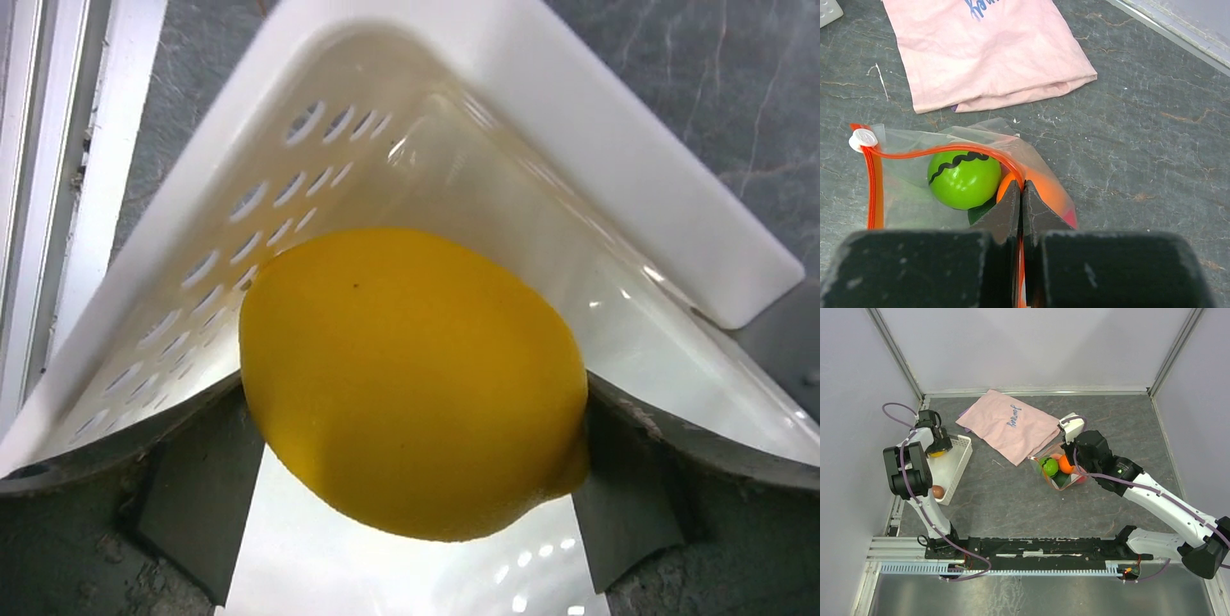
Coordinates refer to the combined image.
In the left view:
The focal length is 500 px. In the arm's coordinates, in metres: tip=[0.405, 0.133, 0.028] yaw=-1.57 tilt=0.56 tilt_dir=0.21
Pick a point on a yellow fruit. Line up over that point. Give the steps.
Yellow fruit: at (410, 372)
Spot straight below the gripper: (410, 371)
Gap right in the picture ~ 0.007 m
Gap up in the picture ~ 0.022 m
Picture right, in the arm's axes = (cos(yaw), sin(yaw)) = (cos(-1.57), sin(-1.57)) = (0.001, -1.000)
Picture up, in the arm's axes = (-sin(yaw), cos(yaw)) = (1.000, 0.001)
Move = gap right * picture right + gap up * picture up = 0.007 * (0.001, -1.000) + 0.022 * (1.000, 0.001) = (0.022, -0.007) m
Goal = tip + move = (0.405, 0.133) + (0.022, -0.007) = (0.427, 0.126) m
Distance to move = sqrt(0.022**2 + (-0.007)**2) = 0.023 m
Lined up already (within 0.02 m)? 0.023 >= 0.02, so no
